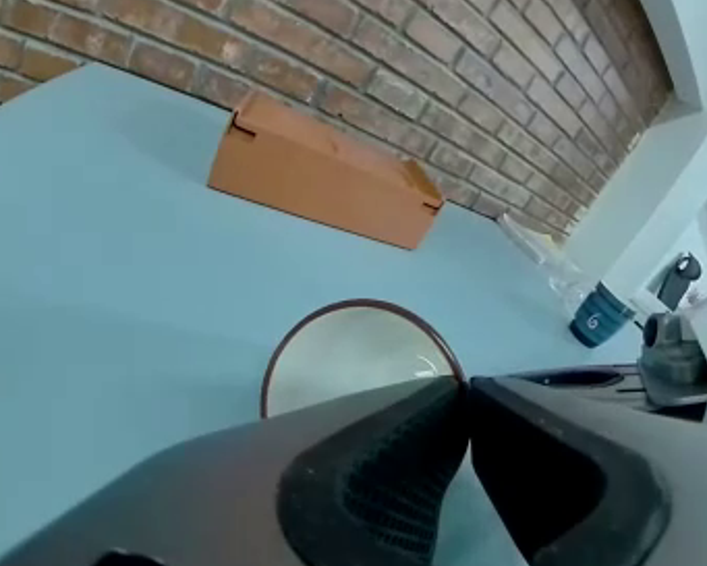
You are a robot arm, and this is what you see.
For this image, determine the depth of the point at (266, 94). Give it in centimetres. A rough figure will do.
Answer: I'd say 45 centimetres.
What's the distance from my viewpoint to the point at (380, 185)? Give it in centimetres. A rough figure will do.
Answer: Estimated at 32 centimetres.
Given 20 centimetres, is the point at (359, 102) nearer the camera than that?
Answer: No
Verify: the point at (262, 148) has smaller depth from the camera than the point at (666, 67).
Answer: Yes
